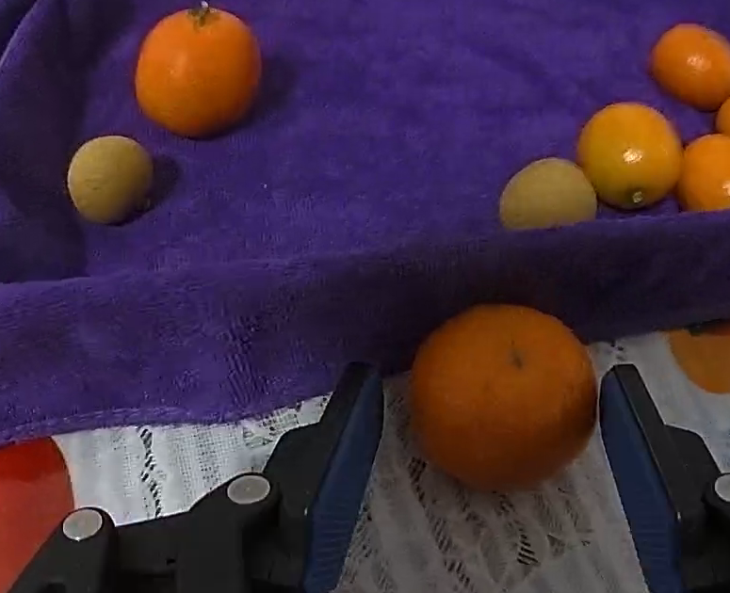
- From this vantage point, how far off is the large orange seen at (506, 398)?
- approx. 4.3 inches
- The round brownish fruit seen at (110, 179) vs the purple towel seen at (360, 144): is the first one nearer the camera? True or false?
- true
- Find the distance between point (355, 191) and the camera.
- approx. 6.8 inches
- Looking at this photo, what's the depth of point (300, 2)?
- approx. 9.4 inches
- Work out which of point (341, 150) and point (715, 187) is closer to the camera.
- point (715, 187)
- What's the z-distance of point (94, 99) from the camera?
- approx. 7.6 inches
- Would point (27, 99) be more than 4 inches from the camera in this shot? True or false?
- true
